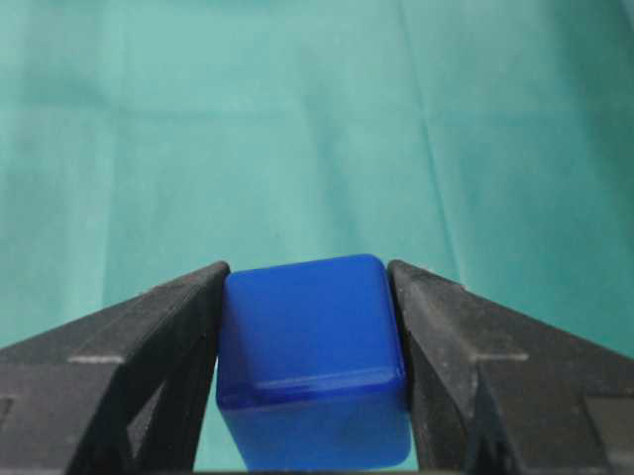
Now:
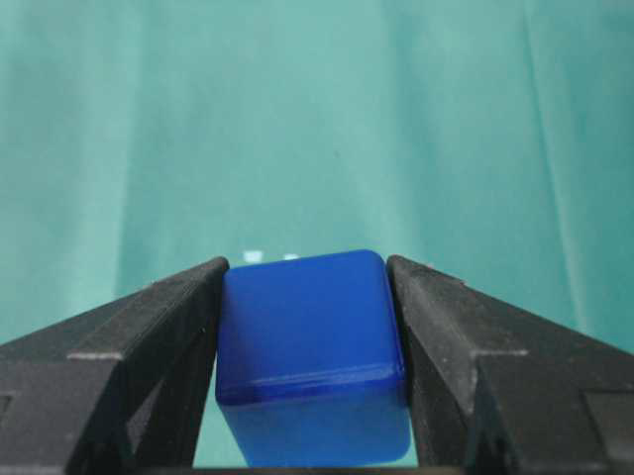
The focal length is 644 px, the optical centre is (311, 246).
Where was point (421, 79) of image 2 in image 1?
[343, 138]
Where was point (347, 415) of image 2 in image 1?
moved
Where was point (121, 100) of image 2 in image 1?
[97, 165]
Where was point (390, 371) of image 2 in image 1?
moved
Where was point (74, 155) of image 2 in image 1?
[59, 211]
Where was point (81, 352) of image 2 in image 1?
on the gripper
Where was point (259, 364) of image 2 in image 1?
moved
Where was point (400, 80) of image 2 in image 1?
[326, 139]
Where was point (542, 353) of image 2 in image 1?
on the gripper
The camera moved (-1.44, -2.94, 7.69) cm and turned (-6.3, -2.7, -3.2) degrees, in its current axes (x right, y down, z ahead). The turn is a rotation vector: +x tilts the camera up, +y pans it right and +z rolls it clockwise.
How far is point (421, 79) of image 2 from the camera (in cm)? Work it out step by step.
In image 1: (343, 138)
Lens distortion: small
With the camera's turn undone = (343, 138) rotated by (6.3, 2.7, 3.2) degrees = (383, 66)
Disparity in x = 383 − 421 = -38 px
Pixels from centre = 383 − 311 = 72 px
Depth = (focal length × move right − pixels from centre × move ahead) / disparity = (644 × (-1.44) − 72 × 7.69) / (-38) = (-927.36 − 553.68) / (-38) = -1481.04 / (-38) = 39.0 cm
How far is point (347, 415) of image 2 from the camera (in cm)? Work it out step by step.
In image 1: it moved, so can't triangulate
Depth by eye ≈ 13.4 cm
